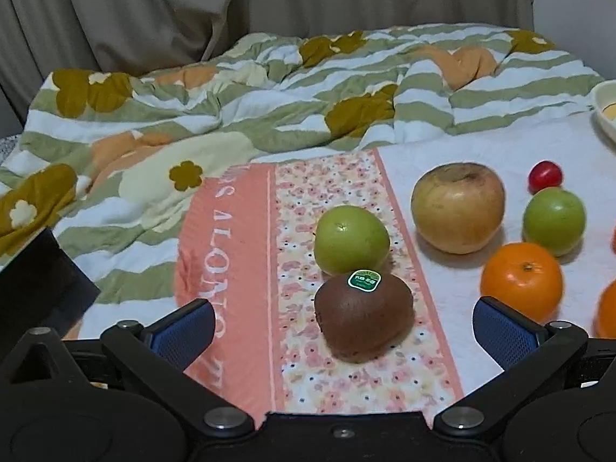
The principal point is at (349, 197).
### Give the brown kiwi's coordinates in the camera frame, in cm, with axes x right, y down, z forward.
[1.0, 6.0, 23.7]

